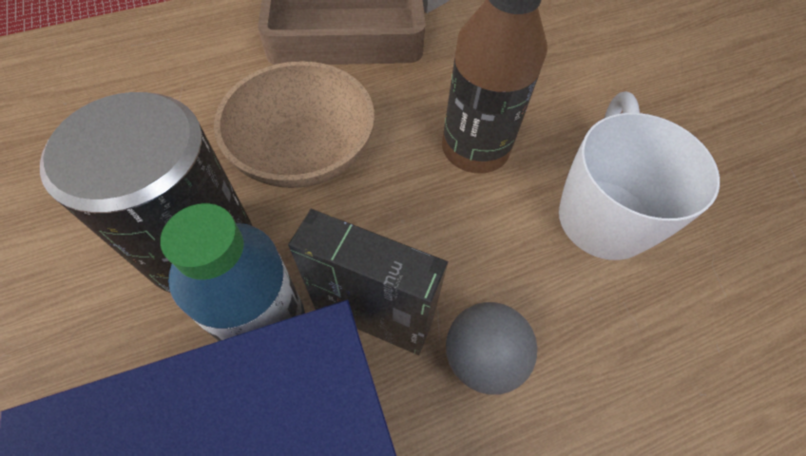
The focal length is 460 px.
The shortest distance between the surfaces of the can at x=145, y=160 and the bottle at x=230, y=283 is 1.0 cm.
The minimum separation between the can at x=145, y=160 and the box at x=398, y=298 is 5.7 cm.
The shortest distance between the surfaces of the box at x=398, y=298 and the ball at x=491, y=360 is 1.1 cm.
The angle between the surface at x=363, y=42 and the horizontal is 90°.
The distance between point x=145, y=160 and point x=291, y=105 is 17.1 cm.
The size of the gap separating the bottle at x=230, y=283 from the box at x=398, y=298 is 0.7 cm.
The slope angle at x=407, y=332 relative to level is 90°.
